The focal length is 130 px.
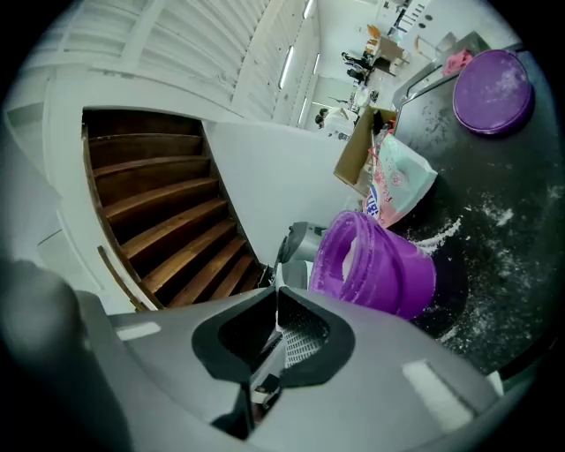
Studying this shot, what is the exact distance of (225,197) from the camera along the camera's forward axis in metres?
1.532

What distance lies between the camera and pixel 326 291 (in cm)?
22.1

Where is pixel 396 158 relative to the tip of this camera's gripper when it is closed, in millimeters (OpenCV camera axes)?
(225, -173, 82)

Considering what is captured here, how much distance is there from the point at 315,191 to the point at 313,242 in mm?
591

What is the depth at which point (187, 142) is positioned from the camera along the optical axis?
1096 millimetres

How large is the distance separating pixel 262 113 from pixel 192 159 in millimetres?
2448

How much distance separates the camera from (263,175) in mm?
1392

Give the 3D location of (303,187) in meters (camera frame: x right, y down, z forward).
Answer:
(0.240, -0.361, 1.352)

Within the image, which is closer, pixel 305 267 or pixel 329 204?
pixel 305 267

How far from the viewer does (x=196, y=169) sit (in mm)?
1224

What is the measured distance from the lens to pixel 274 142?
49.45 inches

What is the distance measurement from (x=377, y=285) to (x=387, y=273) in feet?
0.057

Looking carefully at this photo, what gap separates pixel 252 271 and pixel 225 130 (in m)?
1.867

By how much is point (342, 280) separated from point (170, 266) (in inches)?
44.63

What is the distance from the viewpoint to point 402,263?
0.375 ft

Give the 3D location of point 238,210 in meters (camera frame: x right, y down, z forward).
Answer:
(-0.510, -0.145, 1.604)

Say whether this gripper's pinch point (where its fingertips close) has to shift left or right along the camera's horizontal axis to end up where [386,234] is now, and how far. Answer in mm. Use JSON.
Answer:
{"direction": "right", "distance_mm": 128}

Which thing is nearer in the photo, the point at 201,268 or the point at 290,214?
the point at 201,268

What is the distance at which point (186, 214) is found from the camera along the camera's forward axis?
1.064m

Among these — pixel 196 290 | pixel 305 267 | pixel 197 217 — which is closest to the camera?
pixel 305 267

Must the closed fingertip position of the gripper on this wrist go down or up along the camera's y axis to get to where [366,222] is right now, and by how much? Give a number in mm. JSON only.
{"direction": "up", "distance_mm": 52}

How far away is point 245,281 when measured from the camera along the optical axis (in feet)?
5.434

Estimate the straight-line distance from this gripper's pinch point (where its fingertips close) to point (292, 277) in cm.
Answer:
44.6

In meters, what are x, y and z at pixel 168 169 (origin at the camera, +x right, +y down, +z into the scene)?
(-0.959, -0.449, 0.901)

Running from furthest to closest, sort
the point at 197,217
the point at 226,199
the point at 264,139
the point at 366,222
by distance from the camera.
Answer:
the point at 226,199
the point at 264,139
the point at 197,217
the point at 366,222

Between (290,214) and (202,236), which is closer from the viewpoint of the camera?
(202,236)

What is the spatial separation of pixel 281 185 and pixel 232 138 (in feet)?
2.569
